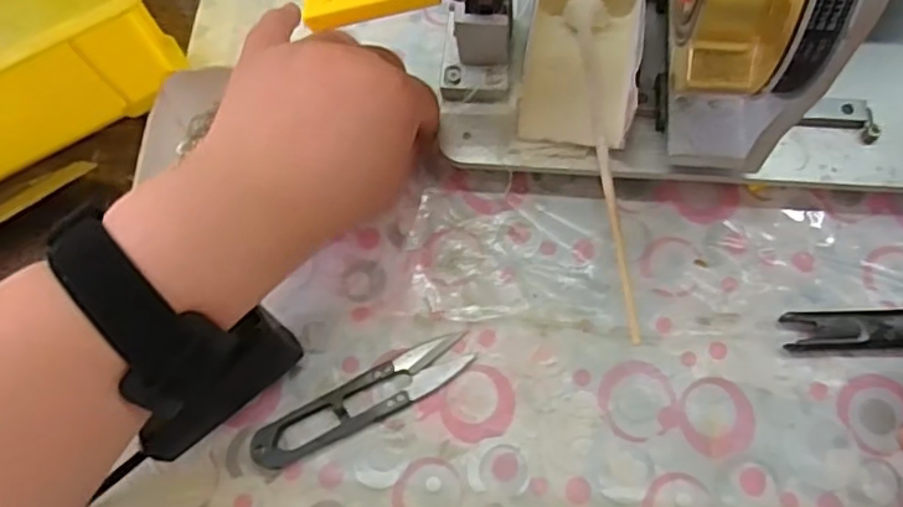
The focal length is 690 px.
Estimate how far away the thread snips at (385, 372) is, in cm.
31.1
